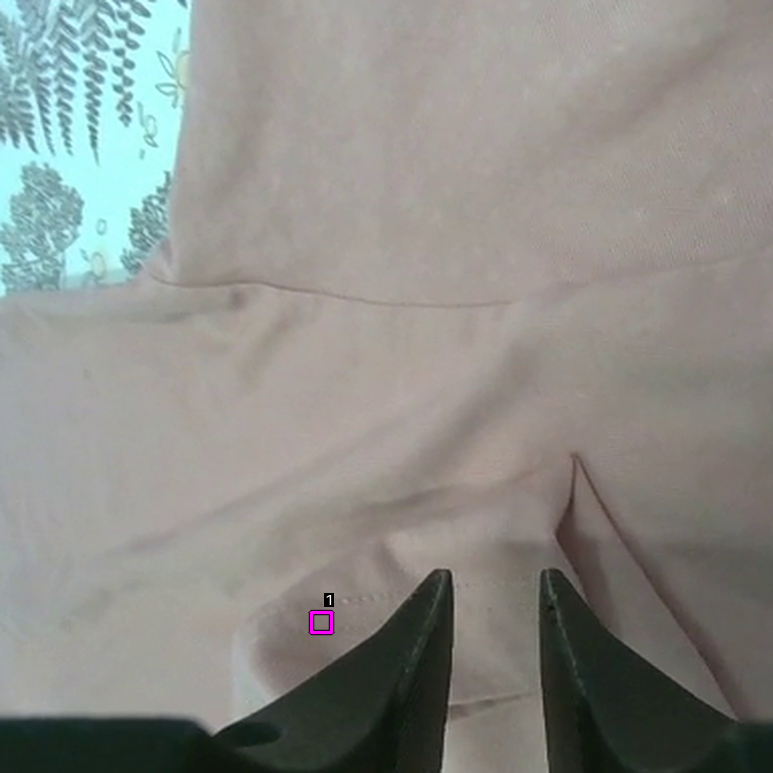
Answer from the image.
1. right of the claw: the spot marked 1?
no
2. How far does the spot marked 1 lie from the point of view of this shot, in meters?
Looking through the camera, the spot marked 1 is about 0.174 m away.
